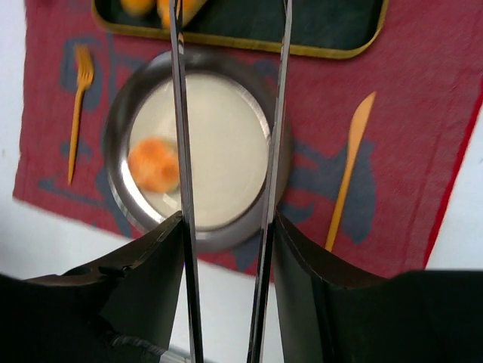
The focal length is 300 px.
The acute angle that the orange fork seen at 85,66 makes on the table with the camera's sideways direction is 81°.
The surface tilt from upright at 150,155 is 66°.
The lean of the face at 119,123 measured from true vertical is 62°.
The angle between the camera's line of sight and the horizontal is 70°.
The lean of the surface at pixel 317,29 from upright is 82°.
